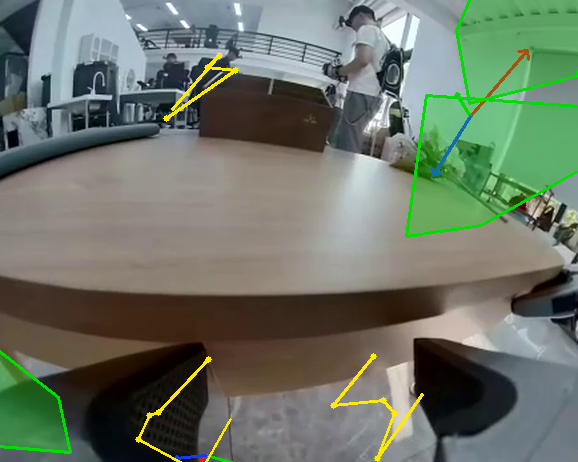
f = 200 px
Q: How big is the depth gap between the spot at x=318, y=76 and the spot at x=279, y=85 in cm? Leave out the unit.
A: 504.8
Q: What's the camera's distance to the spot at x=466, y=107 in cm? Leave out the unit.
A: 185.0
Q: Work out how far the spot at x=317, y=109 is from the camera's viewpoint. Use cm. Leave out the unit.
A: 27.0
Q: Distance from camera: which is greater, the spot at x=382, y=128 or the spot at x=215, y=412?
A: spot at x=382, y=128
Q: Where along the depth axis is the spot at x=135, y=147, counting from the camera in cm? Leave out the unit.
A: 13.7
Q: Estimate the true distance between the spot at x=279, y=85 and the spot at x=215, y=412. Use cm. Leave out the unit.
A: 63.1
